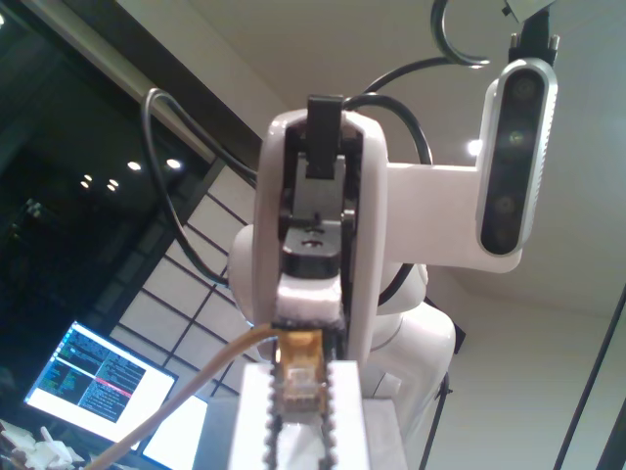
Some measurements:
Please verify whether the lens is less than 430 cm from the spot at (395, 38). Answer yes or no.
Yes.

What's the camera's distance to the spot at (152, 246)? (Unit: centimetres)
244.8

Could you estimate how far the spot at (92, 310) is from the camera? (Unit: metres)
2.448

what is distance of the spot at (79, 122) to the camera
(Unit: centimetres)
263.9

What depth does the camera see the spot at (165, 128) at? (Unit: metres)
2.774

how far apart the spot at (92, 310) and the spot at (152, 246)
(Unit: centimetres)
35.6

